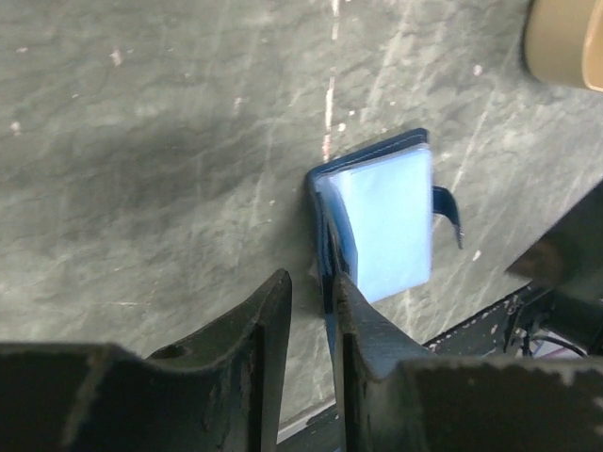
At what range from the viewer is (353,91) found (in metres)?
0.202

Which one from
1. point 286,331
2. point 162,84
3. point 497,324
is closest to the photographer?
point 286,331

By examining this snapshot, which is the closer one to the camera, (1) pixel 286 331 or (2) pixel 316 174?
(1) pixel 286 331

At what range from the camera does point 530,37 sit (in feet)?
0.848

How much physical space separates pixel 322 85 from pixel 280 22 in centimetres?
3.4

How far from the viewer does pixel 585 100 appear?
35.3 cm

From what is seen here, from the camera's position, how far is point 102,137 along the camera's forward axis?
14.8 cm

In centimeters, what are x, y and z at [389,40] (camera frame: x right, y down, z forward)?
(4.5, -9.4, 20.2)

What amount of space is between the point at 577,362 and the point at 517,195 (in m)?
0.357

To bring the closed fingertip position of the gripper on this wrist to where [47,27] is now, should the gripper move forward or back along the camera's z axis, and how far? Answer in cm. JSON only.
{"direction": "back", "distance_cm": 2.1}

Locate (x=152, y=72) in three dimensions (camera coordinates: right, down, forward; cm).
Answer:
(-5.3, -5.5, 14.9)

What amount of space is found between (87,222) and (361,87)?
5.43 inches

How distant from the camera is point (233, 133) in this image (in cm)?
17.4

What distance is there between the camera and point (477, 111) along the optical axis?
266mm

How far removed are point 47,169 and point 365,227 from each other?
0.146 m

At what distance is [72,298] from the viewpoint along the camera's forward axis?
0.535ft

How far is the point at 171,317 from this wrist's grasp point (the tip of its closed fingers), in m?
0.081

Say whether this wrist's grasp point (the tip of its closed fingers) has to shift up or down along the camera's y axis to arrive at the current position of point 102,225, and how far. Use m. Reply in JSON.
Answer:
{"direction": "up", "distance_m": 0.019}

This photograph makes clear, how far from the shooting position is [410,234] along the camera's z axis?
23.7 centimetres

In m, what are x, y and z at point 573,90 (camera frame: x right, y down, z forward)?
(0.234, -0.116, 0.332)

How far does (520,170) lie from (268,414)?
31.9 cm

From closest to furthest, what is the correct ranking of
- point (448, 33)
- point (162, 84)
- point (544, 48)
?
point (162, 84) → point (448, 33) → point (544, 48)

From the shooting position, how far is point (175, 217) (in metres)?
0.175

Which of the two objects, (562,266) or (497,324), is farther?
(497,324)

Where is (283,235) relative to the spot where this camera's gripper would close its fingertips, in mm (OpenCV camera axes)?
(-13, -13, 62)

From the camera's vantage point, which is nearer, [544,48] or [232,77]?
[232,77]

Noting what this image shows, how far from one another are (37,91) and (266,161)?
0.088 meters
